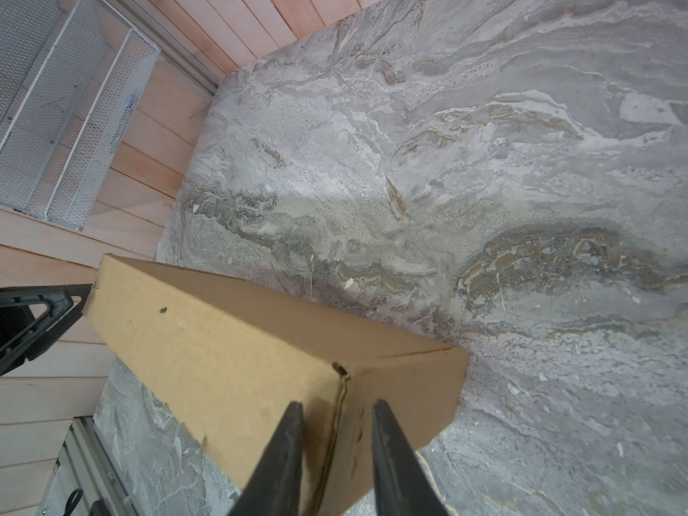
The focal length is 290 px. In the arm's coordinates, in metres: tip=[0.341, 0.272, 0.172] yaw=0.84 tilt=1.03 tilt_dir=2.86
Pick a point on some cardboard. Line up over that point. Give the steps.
Cardboard: at (231, 349)
Spot straight below the gripper: (333, 416)
Error right in the image ≈ -0.042 m
Error up in the image ≈ 0.021 m
Image right, in the arm's axes = (cos(yaw), sin(yaw)) = (cos(0.84), sin(0.84)) = (0.667, 0.745)
Image up, in the arm's axes = (-sin(yaw), cos(yaw)) = (-0.745, 0.667)
Move = error right * image right + error up * image up = -0.042 * (0.667, 0.745) + 0.021 * (-0.745, 0.667) = (-0.044, -0.017) m
Goal = tip + move = (0.341, 0.272) + (-0.044, -0.017) = (0.297, 0.255) m
Length of the move = sqrt((-0.044)^2 + (-0.017)^2) = 0.047 m
Already lined up (within 0.02 m)? 0.047 >= 0.02, so no
